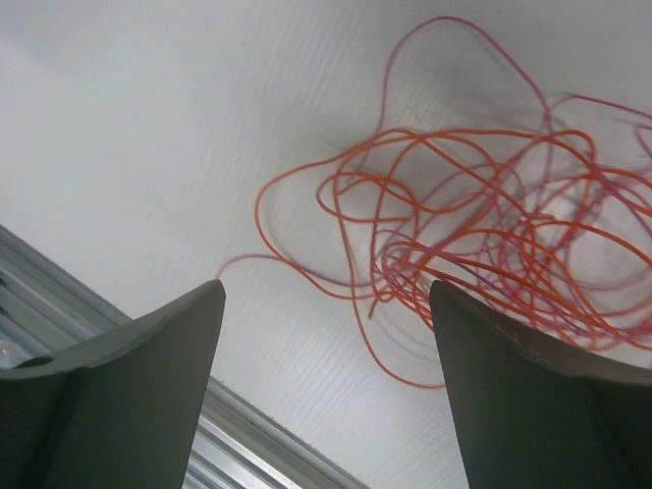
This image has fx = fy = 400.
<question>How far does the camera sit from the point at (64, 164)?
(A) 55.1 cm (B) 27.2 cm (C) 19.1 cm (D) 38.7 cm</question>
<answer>B</answer>
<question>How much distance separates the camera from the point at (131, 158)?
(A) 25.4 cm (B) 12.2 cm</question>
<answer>A</answer>
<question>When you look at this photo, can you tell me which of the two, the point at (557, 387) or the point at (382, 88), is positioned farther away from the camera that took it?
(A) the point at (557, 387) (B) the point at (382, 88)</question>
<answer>B</answer>
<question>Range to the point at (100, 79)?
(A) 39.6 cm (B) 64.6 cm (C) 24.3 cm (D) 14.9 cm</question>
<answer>C</answer>
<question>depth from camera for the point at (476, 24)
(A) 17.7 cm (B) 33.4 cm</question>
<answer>A</answer>
